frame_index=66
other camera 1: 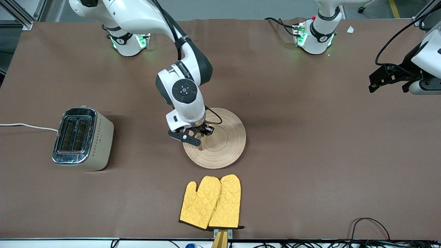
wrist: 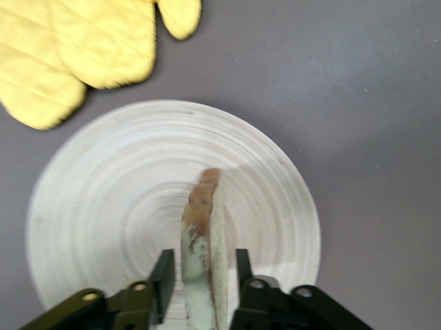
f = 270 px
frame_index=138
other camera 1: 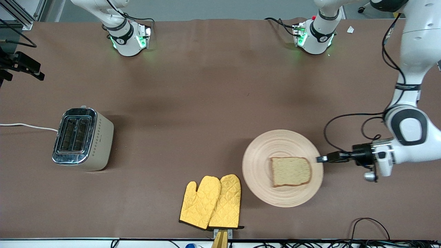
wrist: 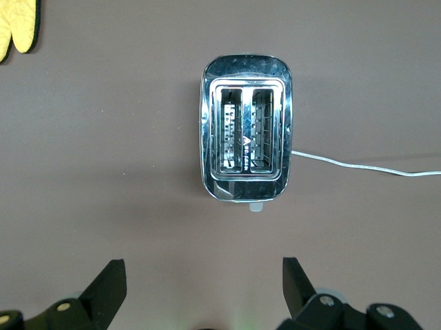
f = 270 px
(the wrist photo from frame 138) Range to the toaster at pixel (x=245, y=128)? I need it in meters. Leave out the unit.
0.443

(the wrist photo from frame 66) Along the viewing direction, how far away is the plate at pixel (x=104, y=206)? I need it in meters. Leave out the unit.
0.294

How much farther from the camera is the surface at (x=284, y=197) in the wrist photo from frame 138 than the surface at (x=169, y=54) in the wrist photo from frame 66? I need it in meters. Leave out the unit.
0.346

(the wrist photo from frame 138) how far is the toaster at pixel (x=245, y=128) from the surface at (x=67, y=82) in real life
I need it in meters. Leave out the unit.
0.448

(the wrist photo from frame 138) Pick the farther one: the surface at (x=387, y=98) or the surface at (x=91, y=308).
surface at (x=387, y=98)

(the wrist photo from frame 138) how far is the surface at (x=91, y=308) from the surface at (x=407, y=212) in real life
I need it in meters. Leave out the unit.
0.745

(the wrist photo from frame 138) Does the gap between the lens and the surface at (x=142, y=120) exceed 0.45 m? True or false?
True

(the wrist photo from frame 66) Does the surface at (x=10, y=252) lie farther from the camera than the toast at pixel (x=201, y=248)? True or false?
True

